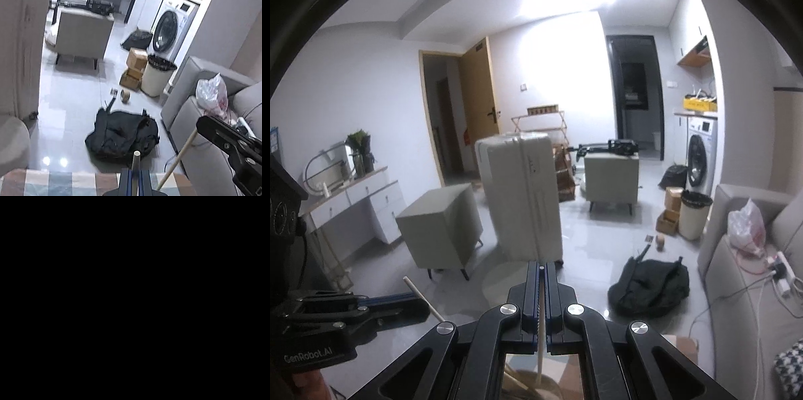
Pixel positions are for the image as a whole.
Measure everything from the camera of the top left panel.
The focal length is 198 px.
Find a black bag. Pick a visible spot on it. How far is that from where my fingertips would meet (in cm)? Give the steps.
Where the fingertips would meet: pixel (133, 178), depth ≈ 13.1 cm
Black bag: pixel (121, 133), depth ≈ 107.9 cm
Ahead = object depth - fingertip depth = 107.9 - 13.1 = 94.8 cm
Right of the fingertips ≈ -6.5 cm
Down from the fingertips ≈ -0.2 cm
Distance = √(ahead² + right² + down²) = √(94.8² + (-6.5)² + (-0.2)²) = 95.0 cm
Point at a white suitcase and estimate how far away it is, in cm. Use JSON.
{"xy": [4, 50], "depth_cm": 60.7}
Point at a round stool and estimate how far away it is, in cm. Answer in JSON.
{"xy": [1, 146], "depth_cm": 65.0}
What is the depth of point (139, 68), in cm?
175.7
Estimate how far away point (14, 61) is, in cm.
67.5
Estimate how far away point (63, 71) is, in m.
1.496
